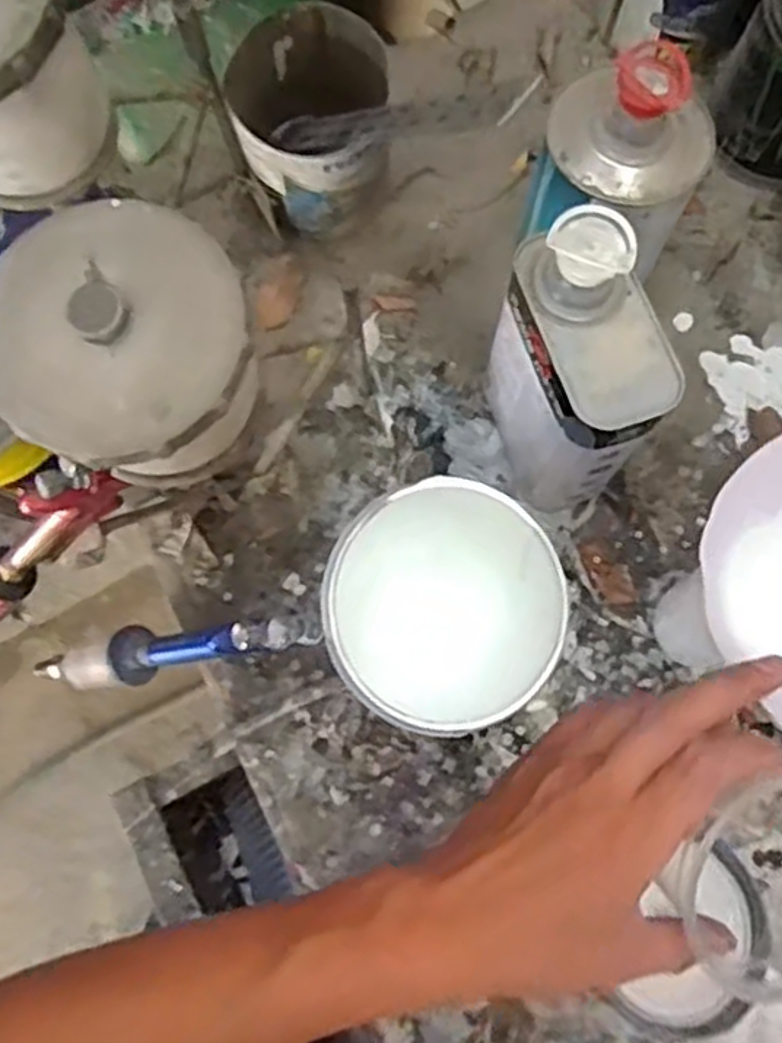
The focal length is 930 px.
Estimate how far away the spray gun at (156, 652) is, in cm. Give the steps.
Edges: (45, 678), (306, 618)
True span ~ 16.2 cm
Span in pixels = sqrt((306 - 45)**2 + (678 - 618)**2) = 268 px
Depth = focal length * true span / span in pixels = 930 * 16.2 / 268 = 56.2 cm
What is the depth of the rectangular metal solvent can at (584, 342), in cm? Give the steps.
Edges: (576, 205), (576, 511)
True span ~ 18.3 cm
Span in pixels = 511 - 205 = 306 px
Depth = focal length * true span / span in pixels = 930 * 18.3 / 306 = 55.6 cm
